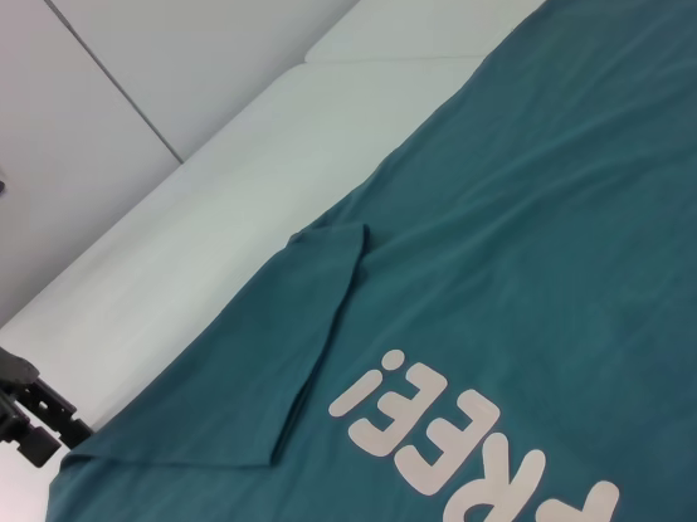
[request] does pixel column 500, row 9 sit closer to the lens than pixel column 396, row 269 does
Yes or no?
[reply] no
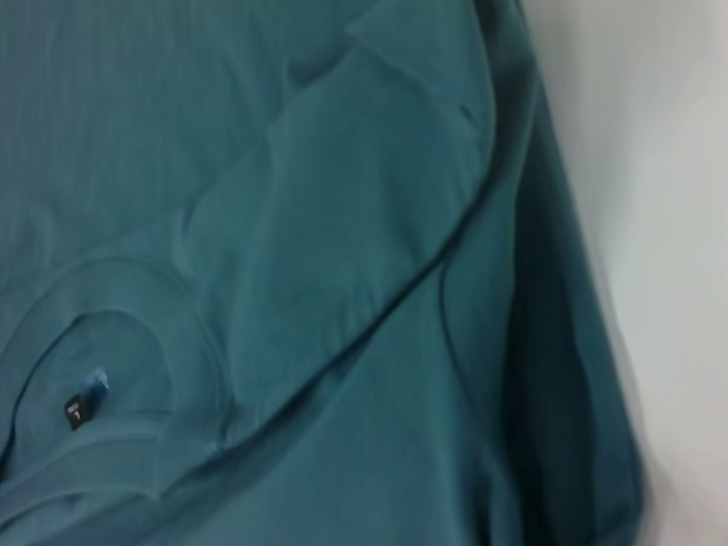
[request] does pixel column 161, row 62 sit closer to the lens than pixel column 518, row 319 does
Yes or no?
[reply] no
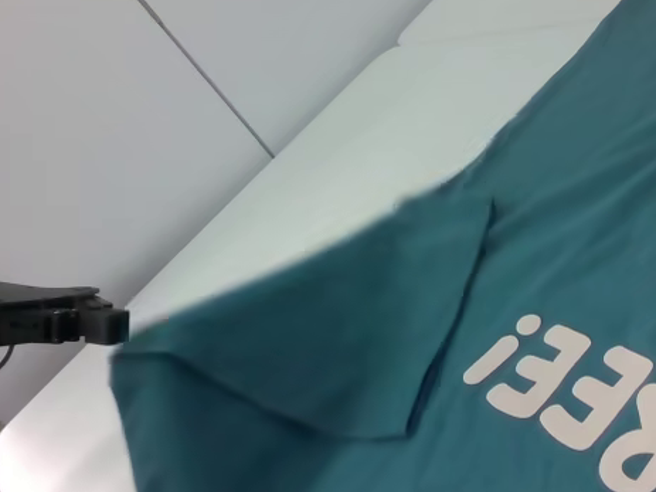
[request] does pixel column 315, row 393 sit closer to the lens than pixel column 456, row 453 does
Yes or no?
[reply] no
